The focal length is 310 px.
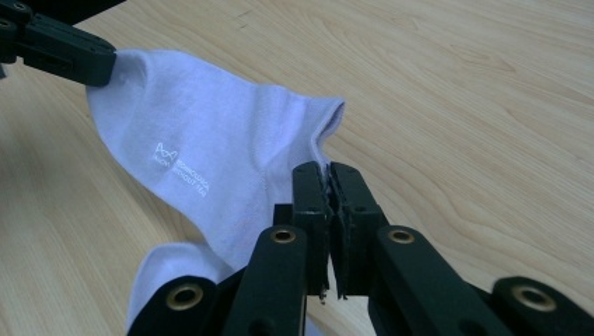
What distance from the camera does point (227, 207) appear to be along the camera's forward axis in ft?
0.466

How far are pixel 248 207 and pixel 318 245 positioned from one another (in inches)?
2.50

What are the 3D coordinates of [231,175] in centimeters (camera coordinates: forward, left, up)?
(14.9, 3.2, -0.4)

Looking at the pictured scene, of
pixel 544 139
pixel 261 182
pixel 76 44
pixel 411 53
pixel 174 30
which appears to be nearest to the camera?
pixel 261 182

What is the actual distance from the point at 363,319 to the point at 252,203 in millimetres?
94

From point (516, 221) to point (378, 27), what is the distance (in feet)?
0.742

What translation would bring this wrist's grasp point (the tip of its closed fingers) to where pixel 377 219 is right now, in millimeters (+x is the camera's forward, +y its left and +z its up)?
(-37, -11, -6)

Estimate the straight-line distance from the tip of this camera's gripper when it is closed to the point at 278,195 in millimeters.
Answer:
21

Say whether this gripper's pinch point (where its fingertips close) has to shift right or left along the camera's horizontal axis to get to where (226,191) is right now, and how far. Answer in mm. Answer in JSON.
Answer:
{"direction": "left", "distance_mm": 43}

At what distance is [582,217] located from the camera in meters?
0.190

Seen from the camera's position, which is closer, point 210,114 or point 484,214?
point 210,114

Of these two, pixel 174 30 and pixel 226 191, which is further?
pixel 174 30

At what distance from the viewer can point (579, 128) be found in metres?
0.228

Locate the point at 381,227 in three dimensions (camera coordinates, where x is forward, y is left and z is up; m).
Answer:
(0.074, -0.021, -0.014)

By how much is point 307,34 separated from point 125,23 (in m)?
0.218

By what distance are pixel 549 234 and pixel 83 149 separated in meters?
0.344

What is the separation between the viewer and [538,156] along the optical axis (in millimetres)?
216

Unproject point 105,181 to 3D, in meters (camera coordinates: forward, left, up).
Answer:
(0.232, 0.146, -0.010)

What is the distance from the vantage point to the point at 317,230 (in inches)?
3.03

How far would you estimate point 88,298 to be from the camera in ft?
0.603

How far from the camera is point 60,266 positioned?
0.644 ft

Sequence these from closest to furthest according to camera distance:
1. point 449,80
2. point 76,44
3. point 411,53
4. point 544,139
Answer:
point 76,44
point 544,139
point 449,80
point 411,53

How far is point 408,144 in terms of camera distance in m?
0.230

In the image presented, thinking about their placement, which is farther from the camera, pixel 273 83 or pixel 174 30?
pixel 174 30

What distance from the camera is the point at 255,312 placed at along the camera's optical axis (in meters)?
0.049

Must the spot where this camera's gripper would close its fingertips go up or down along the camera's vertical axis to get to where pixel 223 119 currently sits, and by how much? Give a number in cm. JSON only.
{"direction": "up", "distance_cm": 3.3}

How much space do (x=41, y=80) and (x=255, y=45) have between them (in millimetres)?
220
